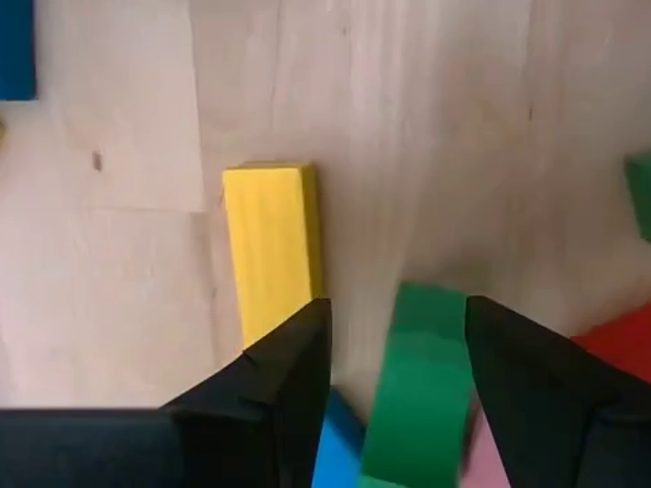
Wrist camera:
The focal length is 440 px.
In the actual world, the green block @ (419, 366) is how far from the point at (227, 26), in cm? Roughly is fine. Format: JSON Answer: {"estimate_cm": 11}
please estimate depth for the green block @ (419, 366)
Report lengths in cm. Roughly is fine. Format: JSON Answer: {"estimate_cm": 12}
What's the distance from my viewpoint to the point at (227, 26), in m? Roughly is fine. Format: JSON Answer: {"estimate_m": 0.13}
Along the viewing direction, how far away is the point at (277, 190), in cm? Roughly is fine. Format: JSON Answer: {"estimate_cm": 12}
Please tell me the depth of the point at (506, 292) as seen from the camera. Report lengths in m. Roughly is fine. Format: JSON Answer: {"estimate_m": 0.13}
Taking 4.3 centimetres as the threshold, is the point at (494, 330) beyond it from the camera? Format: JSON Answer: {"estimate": true}
